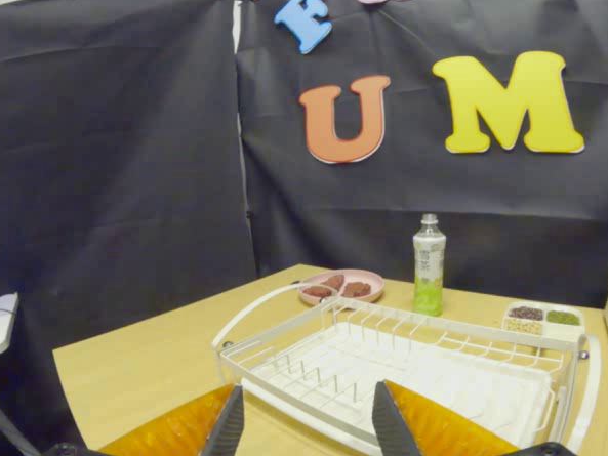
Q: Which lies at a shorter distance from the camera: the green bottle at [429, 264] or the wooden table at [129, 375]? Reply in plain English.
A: Checking the green bottle at [429, 264] against the wooden table at [129, 375], the one with less depth is the wooden table.
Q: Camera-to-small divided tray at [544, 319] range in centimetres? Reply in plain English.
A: Along the camera's viewing axis, the small divided tray at [544, 319] is 49.3 centimetres out.
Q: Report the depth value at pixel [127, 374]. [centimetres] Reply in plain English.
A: Pixel [127, 374] appears at a camera distance of 40.5 centimetres.
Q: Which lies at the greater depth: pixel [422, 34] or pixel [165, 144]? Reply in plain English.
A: Comparing pixel [422, 34] with pixel [165, 144], the object at greater depth is pixel [165, 144].
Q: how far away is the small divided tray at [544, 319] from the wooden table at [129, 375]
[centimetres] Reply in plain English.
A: The distance from the wooden table at [129, 375] to the small divided tray at [544, 319] is 74.9 centimetres.
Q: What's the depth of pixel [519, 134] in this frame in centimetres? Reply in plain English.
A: Pixel [519, 134] appears at a camera distance of 64.3 centimetres.
